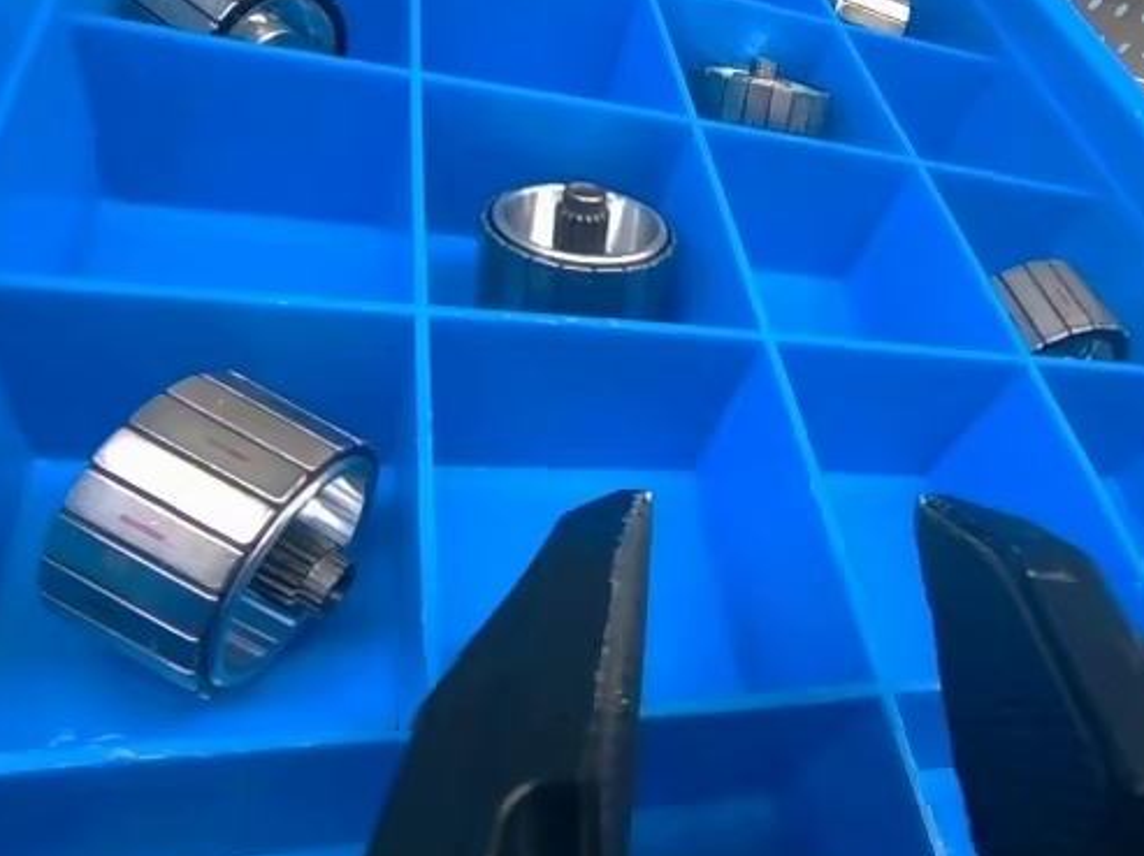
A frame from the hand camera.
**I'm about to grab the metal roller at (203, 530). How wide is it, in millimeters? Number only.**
34

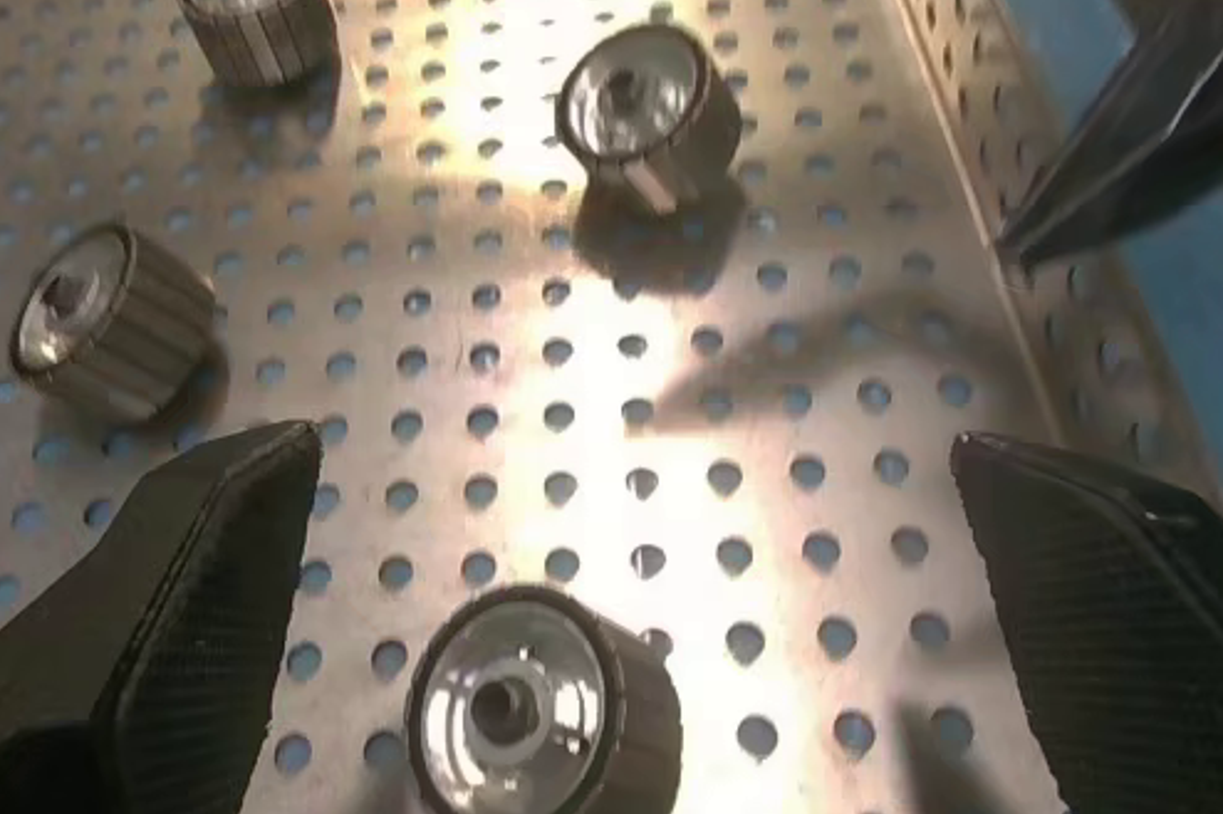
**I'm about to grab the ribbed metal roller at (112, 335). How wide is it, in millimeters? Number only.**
36

